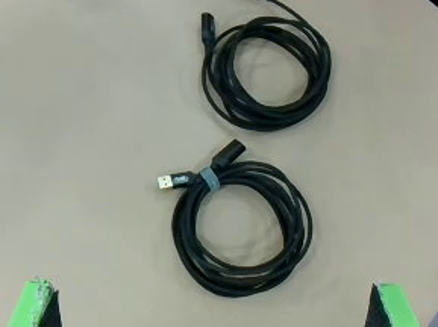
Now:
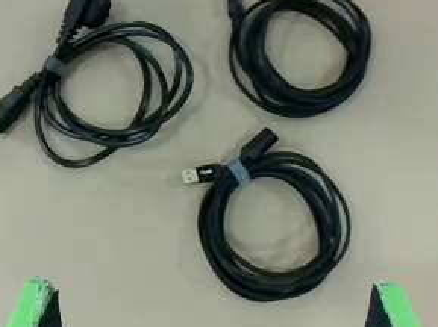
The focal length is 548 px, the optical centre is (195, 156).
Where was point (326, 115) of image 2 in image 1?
[290, 130]
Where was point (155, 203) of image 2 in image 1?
[133, 207]
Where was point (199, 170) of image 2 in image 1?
[173, 177]
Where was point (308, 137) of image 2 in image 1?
[273, 148]
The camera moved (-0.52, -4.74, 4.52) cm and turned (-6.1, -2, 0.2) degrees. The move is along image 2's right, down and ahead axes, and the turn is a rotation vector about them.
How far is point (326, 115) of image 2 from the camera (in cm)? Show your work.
In image 1: (290, 130)
Lens distortion: small
Without the rotation = (290, 130) rotated by (6.1, 2, -0.2) degrees = (311, 70)
Shift in y = 70 - 115 = -45 px
Pixels from centre = 70 - 156 = -86 px
Depth = (focal length * move down - pixels from centre * move ahead) / shift = (548 * (-4.74) - (-86) * 4.52) / (-45) = (-2597.52 - (-388.72)) / (-45) = -2208.8 / (-45) = 49.1 cm
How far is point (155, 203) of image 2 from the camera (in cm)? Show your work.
In image 1: (133, 207)
Lens distortion: small
Without the rotation = (133, 207) rotated by (6.1, 2, -0.2) degrees = (153, 149)
Shift in y = 149 - 203 = -54 px
Pixels from centre = 149 - 156 = -7 px
Depth = (focal length * move down - pixels from centre * move ahead) / shift = (548 * (-4.74) - (-7) * 4.52) / (-54) = (-2597.52 - (-31.64)) / (-54) = -2565.88 / (-54) = 47.5 cm
